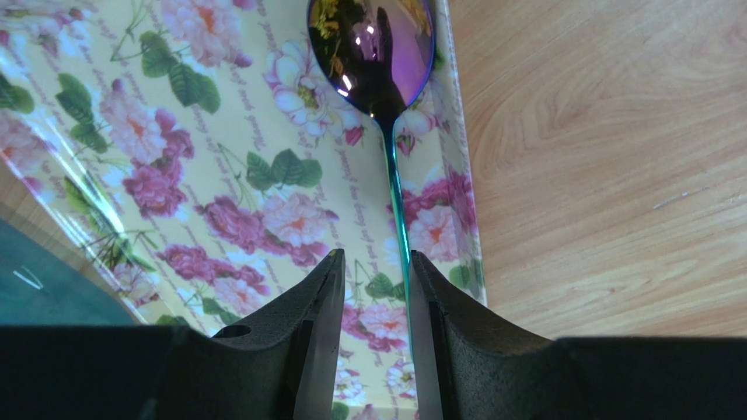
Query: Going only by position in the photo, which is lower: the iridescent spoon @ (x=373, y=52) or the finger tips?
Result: The finger tips.
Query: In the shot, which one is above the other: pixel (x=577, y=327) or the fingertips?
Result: The fingertips.
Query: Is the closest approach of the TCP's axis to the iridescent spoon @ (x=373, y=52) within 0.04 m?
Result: No.
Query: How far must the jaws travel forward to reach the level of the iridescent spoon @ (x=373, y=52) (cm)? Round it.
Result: Roughly 4 cm.
